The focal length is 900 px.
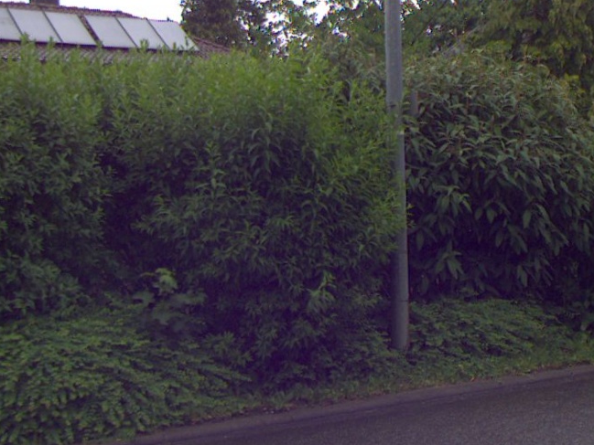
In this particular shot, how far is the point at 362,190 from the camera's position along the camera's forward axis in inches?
290

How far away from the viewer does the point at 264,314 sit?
6810mm

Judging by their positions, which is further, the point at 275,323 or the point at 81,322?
the point at 275,323

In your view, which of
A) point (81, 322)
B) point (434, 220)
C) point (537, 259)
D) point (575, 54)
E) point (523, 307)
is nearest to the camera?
point (81, 322)

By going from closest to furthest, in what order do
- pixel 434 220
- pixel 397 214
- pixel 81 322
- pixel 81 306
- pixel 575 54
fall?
pixel 81 322 → pixel 81 306 → pixel 397 214 → pixel 434 220 → pixel 575 54

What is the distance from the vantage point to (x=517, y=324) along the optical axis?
8640 millimetres

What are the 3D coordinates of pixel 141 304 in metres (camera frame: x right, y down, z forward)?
(-1.20, 0.60, 6.85)

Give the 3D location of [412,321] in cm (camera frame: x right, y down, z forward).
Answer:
(101, 84, 817)

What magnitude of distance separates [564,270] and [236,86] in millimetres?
5323

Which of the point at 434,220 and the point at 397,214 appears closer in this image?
the point at 397,214

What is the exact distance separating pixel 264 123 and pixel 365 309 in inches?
93.5

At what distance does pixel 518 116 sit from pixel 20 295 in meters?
5.14

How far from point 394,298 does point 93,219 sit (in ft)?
8.77

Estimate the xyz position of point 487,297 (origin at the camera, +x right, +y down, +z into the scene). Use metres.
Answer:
(1.78, 0.68, 8.71)

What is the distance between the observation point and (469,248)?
891 centimetres

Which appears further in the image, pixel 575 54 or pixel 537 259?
pixel 575 54

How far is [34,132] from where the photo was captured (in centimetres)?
667

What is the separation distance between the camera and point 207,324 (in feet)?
25.8

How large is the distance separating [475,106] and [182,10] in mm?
41091

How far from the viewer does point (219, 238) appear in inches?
265

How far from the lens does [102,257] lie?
281 inches

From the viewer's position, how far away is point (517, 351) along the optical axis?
8.38m

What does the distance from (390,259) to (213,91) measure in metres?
2.16
